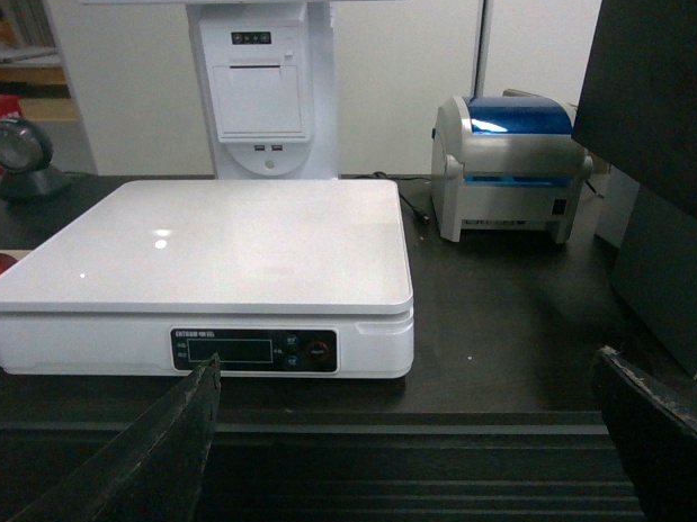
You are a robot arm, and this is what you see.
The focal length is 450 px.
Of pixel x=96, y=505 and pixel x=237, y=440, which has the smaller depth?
pixel x=96, y=505
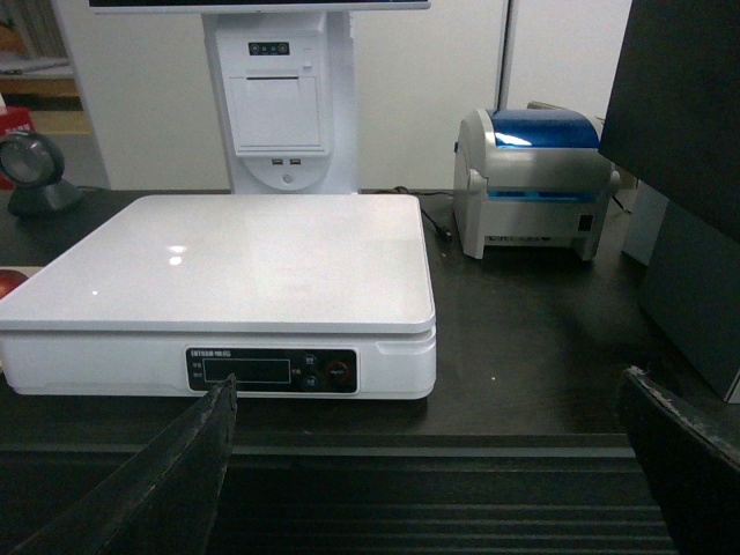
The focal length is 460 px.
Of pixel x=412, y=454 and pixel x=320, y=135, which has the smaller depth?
pixel x=412, y=454
